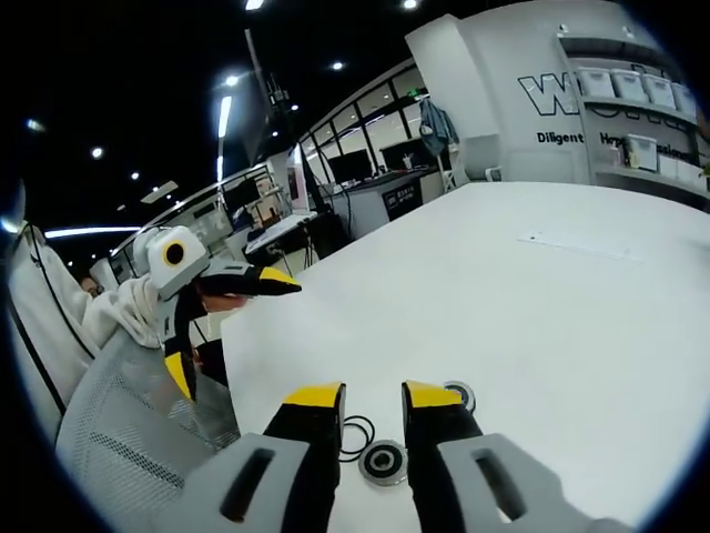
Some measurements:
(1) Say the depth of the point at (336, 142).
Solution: 181.3 in from the camera.
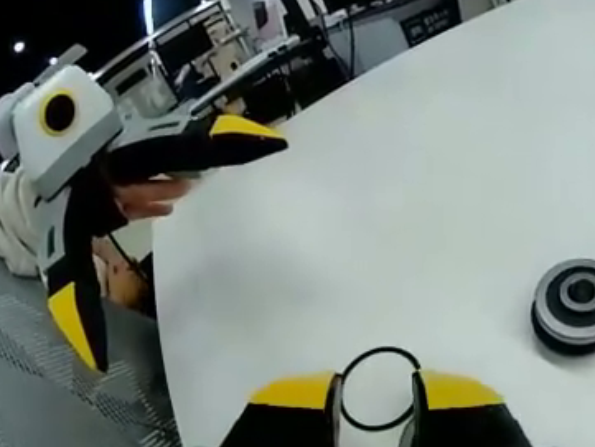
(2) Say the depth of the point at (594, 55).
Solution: 10.4 in from the camera.
